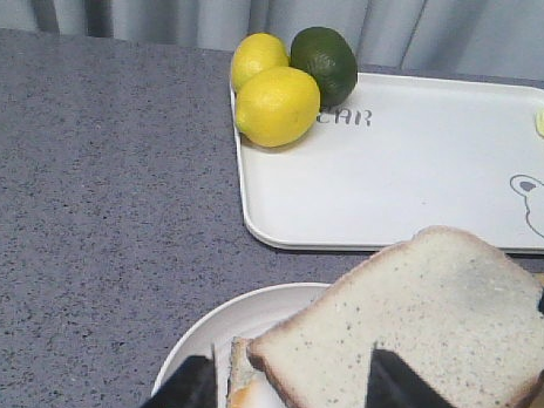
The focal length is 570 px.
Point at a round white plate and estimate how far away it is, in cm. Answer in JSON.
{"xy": [247, 315], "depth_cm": 35.9}
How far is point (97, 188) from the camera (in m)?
0.446
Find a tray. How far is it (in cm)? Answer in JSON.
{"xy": [417, 153], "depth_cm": 54.5}
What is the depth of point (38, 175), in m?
0.445
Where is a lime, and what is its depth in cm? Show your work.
Position in the image: (320, 52)
Opposite edges: (301, 30), (349, 93)
Size in the image = √((349 − 301)² + (93 − 30)²) = 79 px
True size ≈ 7.5 cm
Distance from the camera = focal length × true size / size in the image = 570 × 7.5 / 79 = 54.1 cm
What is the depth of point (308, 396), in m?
0.249
